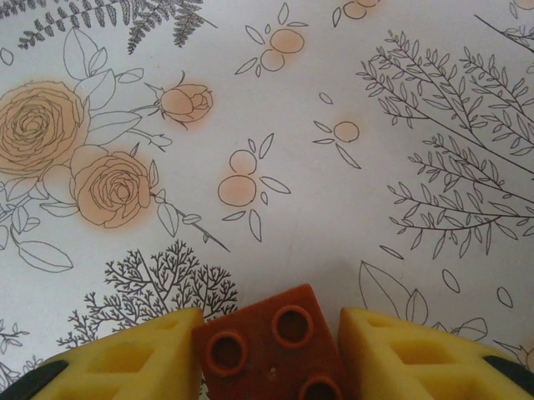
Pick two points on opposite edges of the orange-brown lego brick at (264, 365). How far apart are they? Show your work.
Physical size ≈ 3.2 cm
Endpoints: (208, 387), (332, 339)
Size in pixels = √((332 - 208)² + (387 - 339)²) = 133 px
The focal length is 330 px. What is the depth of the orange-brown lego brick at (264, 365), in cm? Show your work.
Depth = focal length × physical size / size in pixels = 330 × 3.2 / 133 = 7.9 cm
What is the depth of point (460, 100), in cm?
11.3
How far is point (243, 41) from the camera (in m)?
0.124
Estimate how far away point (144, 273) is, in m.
0.102
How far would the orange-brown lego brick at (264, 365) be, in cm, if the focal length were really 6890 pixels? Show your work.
Depth = focal length × physical size / size in pixels = 6890 × 3.2 / 133 = 165.8 cm
